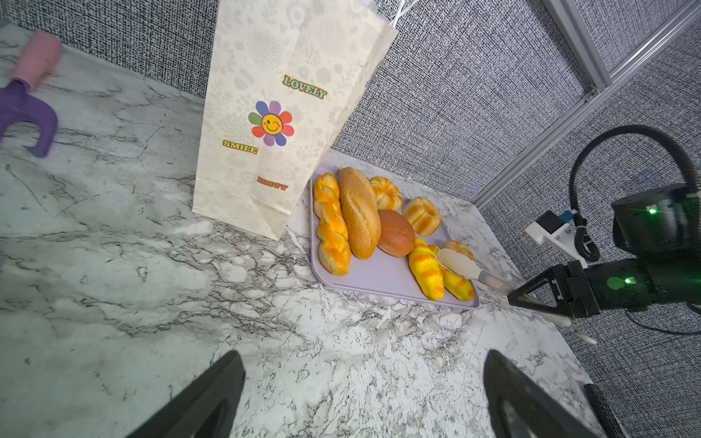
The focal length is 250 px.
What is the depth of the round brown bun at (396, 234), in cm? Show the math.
Actual size ~ 8.2 cm
Edges: (396, 211), (396, 256)
Apparent size = 256 - 211 = 45 px
Depth = focal length * actual size / apparent size = 250 * 8.2 / 45 = 45.6 cm
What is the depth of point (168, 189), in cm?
30.8
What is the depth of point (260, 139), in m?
0.246
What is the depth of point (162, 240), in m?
0.268
